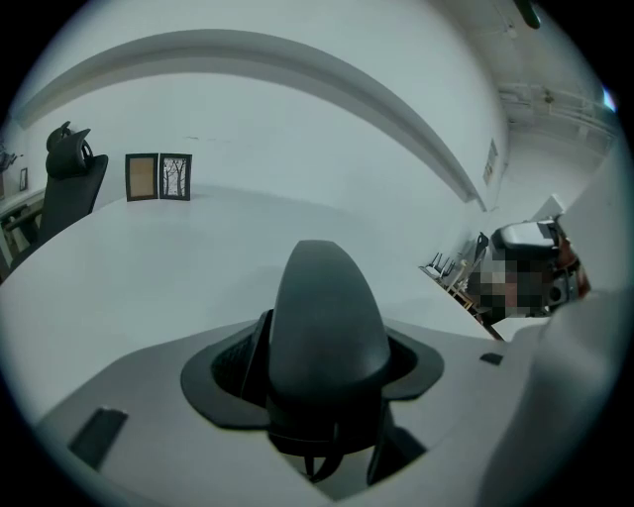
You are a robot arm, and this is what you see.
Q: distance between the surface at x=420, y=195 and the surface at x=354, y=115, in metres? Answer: 0.768
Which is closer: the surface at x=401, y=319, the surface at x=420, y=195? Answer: surface at x=401, y=319
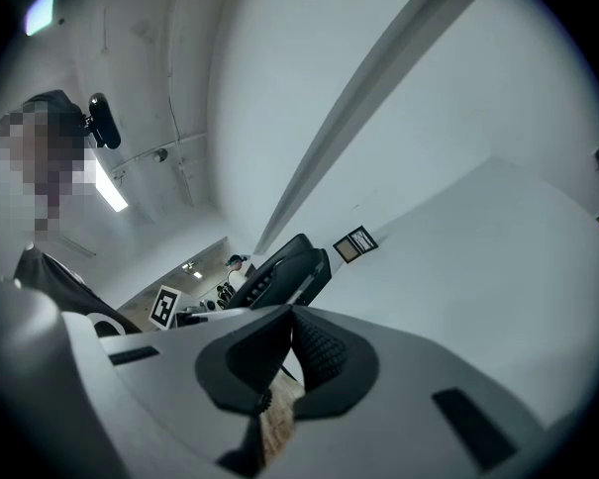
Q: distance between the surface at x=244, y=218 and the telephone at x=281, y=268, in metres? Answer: 2.062
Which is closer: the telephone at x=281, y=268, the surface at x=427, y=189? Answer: telephone at x=281, y=268
